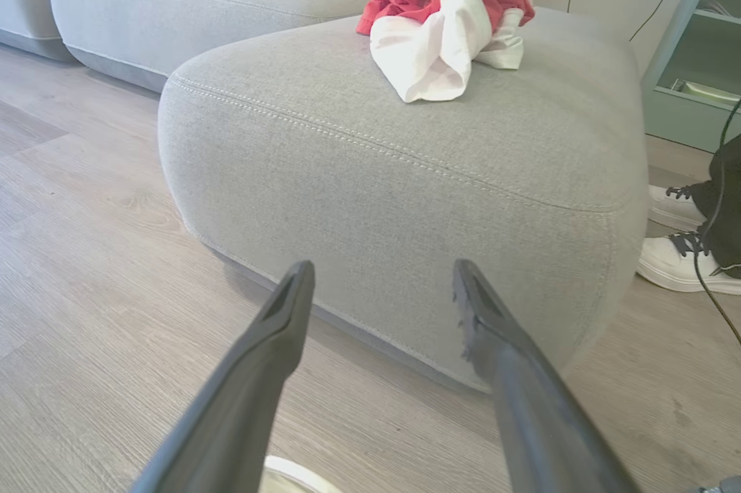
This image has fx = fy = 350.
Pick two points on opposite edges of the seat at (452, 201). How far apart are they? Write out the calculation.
Actual size ≈ 54.8 cm
Opposite edges: (180, 213), (648, 193)
Apparent size = √((648 - 180)² + (213 - 193)²) = 468 px
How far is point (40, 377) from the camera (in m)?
0.45
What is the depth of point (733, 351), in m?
0.60
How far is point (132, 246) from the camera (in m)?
0.64
